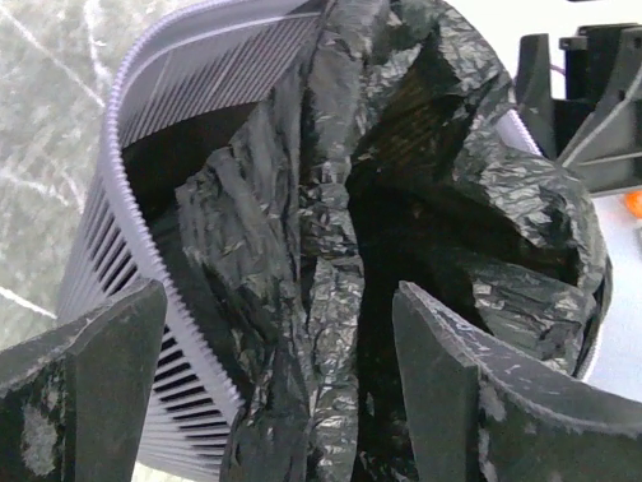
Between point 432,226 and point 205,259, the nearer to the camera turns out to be point 205,259.
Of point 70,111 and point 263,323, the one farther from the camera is point 70,111.
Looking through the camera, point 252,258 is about 18.1 cm away.
